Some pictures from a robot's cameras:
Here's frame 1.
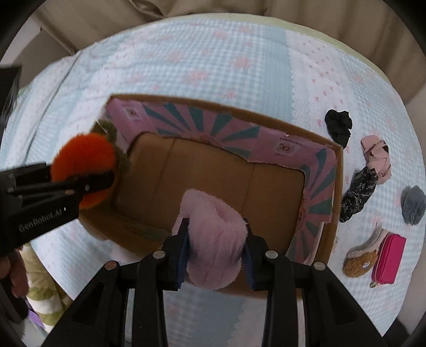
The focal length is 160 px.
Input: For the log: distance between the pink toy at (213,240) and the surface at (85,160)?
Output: 5 in.
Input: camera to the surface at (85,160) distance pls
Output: 4 in.
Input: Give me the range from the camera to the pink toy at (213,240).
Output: 3 in.
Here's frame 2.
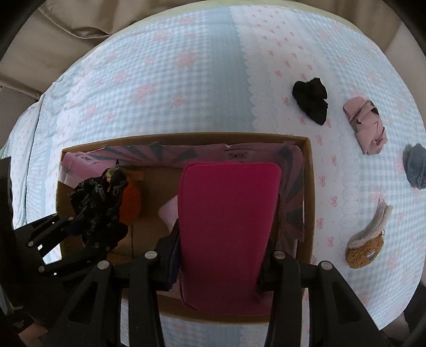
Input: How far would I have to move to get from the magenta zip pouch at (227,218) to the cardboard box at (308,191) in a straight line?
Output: 3 in.
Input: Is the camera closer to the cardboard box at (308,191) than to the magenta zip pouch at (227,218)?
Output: No.
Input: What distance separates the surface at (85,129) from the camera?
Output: 11 in.
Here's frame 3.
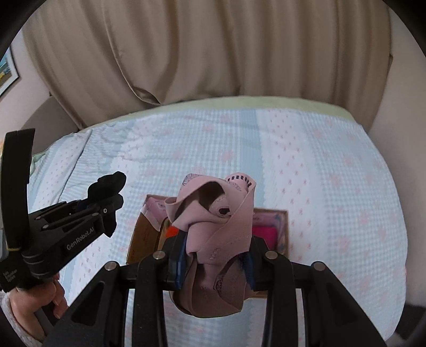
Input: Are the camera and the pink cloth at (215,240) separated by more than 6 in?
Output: No.
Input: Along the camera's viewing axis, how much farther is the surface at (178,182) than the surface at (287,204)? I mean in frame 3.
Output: 4 in.
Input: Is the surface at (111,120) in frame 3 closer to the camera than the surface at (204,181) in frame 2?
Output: No.
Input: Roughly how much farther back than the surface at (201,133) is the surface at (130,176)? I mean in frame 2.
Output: 4 in.
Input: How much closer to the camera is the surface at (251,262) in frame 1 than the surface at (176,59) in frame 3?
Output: 20 in.
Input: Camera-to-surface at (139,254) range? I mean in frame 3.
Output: 12 in.
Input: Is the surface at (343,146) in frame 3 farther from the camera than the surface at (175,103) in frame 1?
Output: Yes.
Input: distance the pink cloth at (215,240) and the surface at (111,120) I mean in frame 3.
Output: 42 in.
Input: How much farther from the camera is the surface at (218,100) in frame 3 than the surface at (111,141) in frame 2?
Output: 22 in.
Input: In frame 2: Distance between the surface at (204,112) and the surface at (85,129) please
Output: 11 in.
